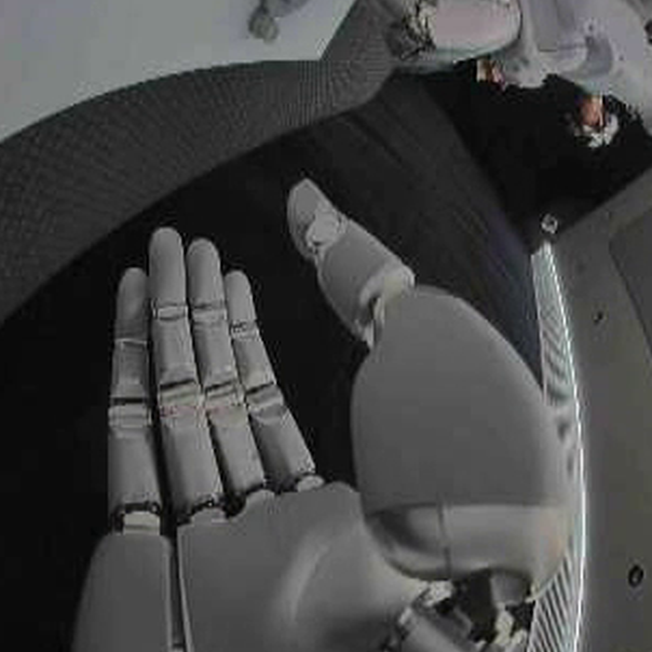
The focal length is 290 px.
What's the straight distance from the spot at x=143, y=173 over to the spot at x=68, y=221 (m)? Answer: 0.078m.
quick check: the spot at x=158, y=109 or the spot at x=128, y=78 closer to cam? Answer: The spot at x=128, y=78.
Judge whether the spot at x=143, y=173 lies more than 0.16m away from the camera. (yes/no) Answer: Yes.
How far does the spot at x=188, y=78 lie from the point of view of this shot (m)? Answer: 0.186m.
What is the depth value of the spot at x=68, y=221 (m)? Answer: 0.167m.
